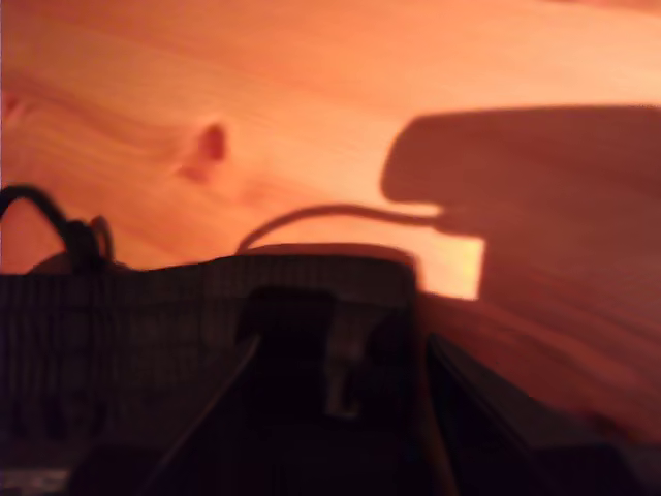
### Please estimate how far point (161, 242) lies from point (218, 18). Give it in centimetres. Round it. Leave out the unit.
9

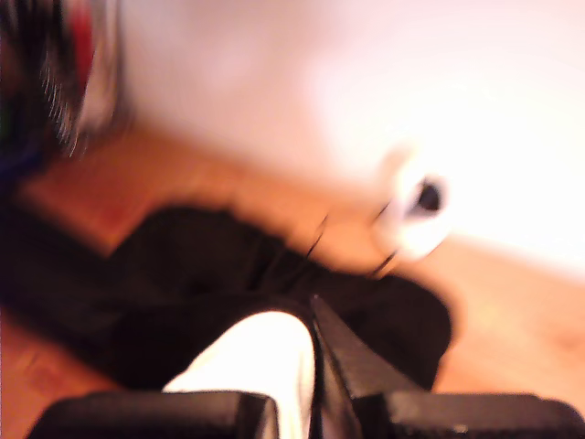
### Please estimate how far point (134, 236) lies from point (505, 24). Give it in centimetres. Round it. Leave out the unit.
49

